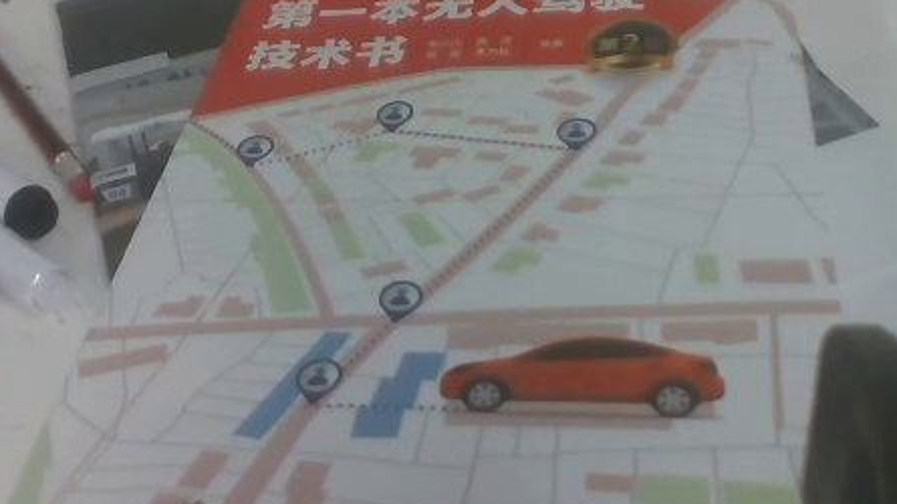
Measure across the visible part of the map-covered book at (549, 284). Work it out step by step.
Actual span ≈ 17.8 cm
Opposite edges: (127, 253), (839, 306)
Span in pixels = √((839 - 127)² + (306 - 253)²) = 714 px
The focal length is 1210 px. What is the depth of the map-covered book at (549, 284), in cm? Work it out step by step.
Depth = focal length · actual span / span in pixels = 1210 · 17.8 / 714 = 30.2 cm
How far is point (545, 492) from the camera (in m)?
0.247
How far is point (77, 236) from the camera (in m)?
0.357
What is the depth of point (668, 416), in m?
0.257
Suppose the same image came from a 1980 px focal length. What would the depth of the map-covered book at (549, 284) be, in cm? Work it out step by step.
Depth = focal length · actual span / span in pixels = 1980 · 17.8 / 714 = 49.4 cm
